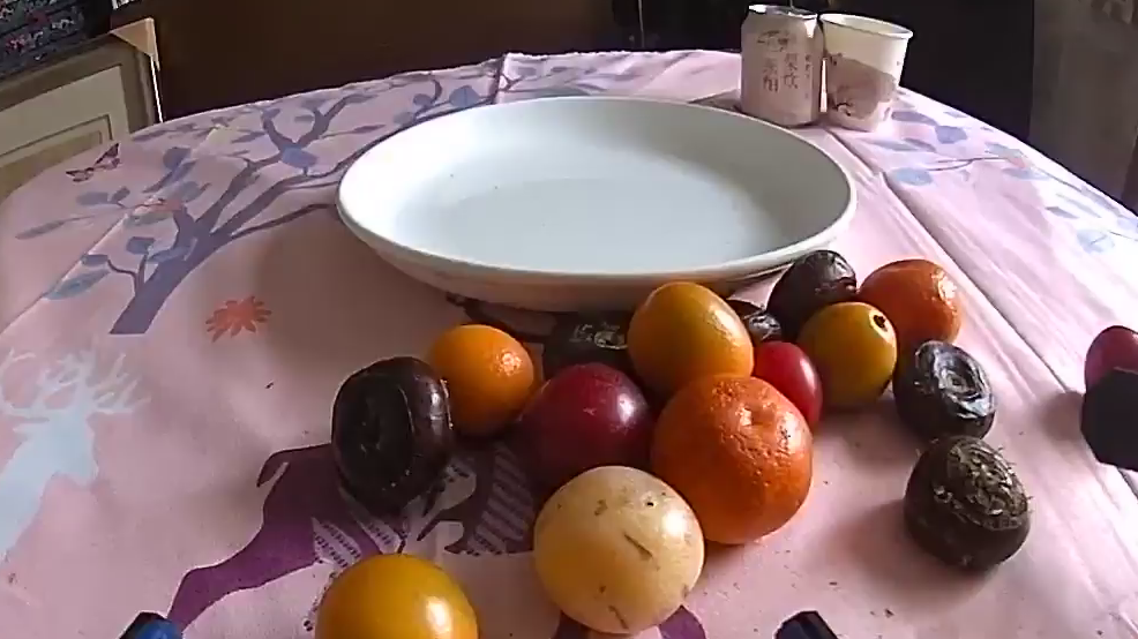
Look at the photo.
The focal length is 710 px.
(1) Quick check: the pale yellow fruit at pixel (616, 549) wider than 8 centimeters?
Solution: no
